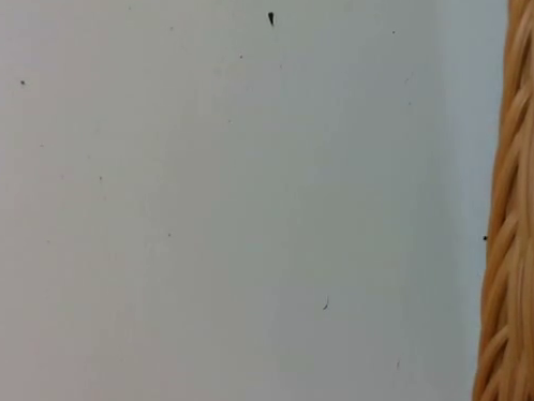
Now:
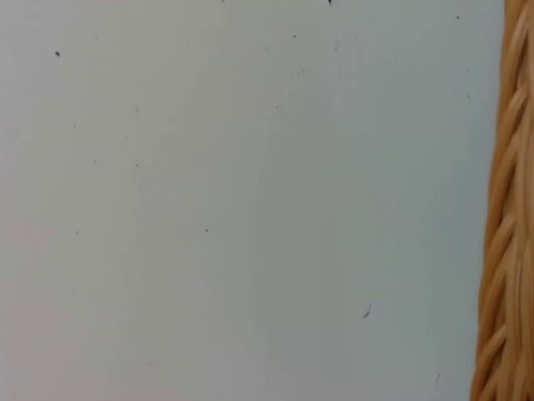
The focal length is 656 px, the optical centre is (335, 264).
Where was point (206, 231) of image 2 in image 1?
[169, 236]
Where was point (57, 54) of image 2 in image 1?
[22, 83]
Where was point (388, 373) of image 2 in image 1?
[351, 362]
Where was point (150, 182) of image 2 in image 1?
[114, 194]
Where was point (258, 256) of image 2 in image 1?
[220, 258]
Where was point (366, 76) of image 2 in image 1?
[311, 88]
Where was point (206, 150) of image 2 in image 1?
[165, 162]
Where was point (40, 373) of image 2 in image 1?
[20, 375]
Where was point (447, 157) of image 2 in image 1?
[393, 158]
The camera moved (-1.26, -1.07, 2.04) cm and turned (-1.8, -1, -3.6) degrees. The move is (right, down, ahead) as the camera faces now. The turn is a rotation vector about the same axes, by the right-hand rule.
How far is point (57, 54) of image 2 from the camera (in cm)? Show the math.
In image 1: (22, 83)
Lens distortion: small
With the camera's turn undone = (22, 83) rotated by (1.8, 1, 3.6) degrees = (46, 43)
Parallax in x = 46 − 57 = -11 px
Pixels from centre = 46 − 335 = -289 px
Depth = (focal length × move right − pixels from centre × move ahead) ÷ parallax = (656 × (-1.26) − (-289) × 2.04) ÷ (-11) = (-826.56 − (-589.56)) ÷ (-11) = -237 ÷ (-11) = 21.5 cm
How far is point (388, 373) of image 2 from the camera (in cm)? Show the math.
In image 1: (351, 362)
Lens distortion: small
With the camera's turn undone = (351, 362) rotated by (1.8, 1, 3.6) degrees = (357, 342)
Parallax in x = 357 − 388 = -31 px
Pixels from centre = 357 − 335 = 22 px
Depth = (focal length × move right − pixels from centre × move ahead) ÷ parallax = (656 × (-1.26) − 22 × 2.04) ÷ (-31) = (-826.56 − 44.88) ÷ (-31) = -871.44 ÷ (-31) = 28.1 cm
